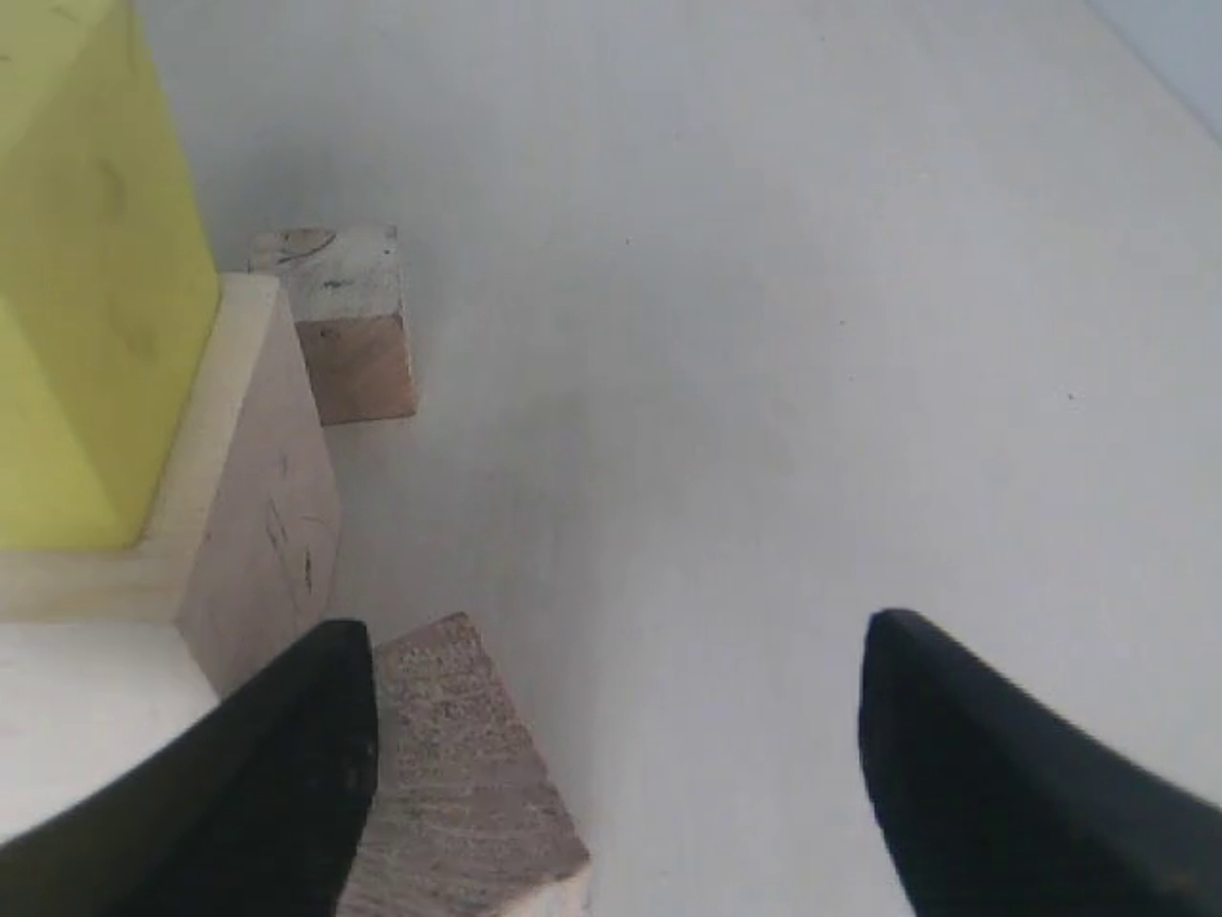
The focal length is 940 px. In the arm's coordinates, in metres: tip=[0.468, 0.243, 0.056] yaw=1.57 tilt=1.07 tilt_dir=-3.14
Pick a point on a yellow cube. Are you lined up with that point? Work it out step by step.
Yellow cube: at (107, 276)
Going straight down, the gripper lands at: (602, 886)
Error right in the picture ≈ -0.074 m
Error up in the picture ≈ 0.050 m
Picture right, in the arm's axes = (cos(yaw), sin(yaw)) = (cos(1.57), sin(1.57)) = (0.001, 1.000)
Picture up, in the arm's axes = (-sin(yaw), cos(yaw)) = (-1.000, 0.001)
Move = error right × picture right + error up × picture up = -0.074 × (0.001, 1.000) + 0.050 × (-1.000, 0.001) = (-0.050, -0.074) m
Goal = tip + move = (0.468, 0.243) + (-0.050, -0.074) = (0.418, 0.169) m
Length of the move = √((-0.050)² + (-0.074)²) = 0.089 m
Lined up (within 0.02 m)? 0.089 ≥ 0.02, so no
